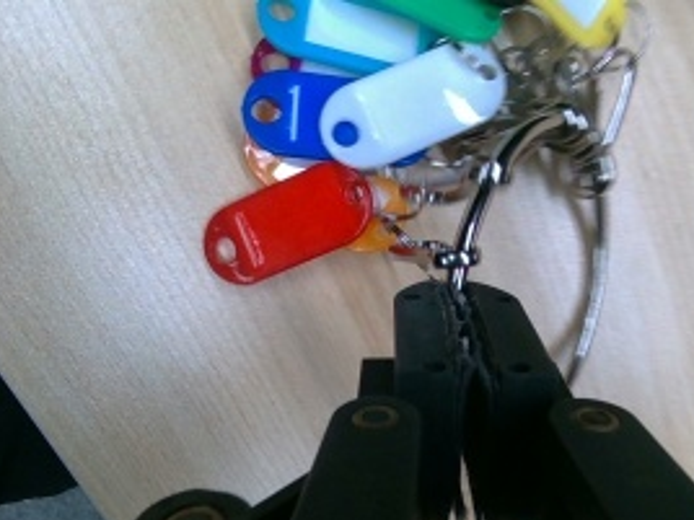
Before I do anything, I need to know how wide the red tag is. 2.0 cm
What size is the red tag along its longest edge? 4.6 cm
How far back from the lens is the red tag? 14.4 cm
